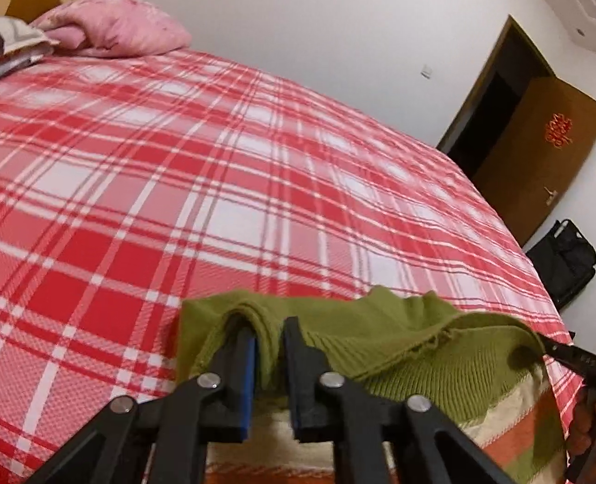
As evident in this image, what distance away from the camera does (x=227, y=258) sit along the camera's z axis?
197 mm

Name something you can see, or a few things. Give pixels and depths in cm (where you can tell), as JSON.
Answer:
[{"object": "bed", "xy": [135, 198], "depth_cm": 19.6}, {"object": "small sweater", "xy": [390, 341], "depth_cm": 17.3}, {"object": "brown door", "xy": [543, 151]}, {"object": "pink pillow", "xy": [117, 26]}]

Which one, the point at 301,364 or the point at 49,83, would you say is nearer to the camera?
the point at 301,364

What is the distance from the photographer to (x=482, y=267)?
418 mm

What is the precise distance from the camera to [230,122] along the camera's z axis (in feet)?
1.259

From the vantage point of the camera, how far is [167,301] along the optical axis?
153 mm

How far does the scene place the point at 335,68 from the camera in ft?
5.227

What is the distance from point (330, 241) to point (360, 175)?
0.227 meters

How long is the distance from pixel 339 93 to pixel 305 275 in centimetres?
184.1

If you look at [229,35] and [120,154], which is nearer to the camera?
[120,154]

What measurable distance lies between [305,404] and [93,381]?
10.8 centimetres

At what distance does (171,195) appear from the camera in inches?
8.49

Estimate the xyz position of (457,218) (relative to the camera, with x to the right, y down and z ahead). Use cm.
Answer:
(35.3, -5.4, 55.1)

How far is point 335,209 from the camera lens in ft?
1.052

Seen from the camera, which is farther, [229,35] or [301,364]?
[229,35]

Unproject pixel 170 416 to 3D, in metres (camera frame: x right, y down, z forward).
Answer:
(-0.031, 0.044, 0.056)

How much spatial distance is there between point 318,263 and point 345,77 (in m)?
1.823

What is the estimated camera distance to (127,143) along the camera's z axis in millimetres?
240
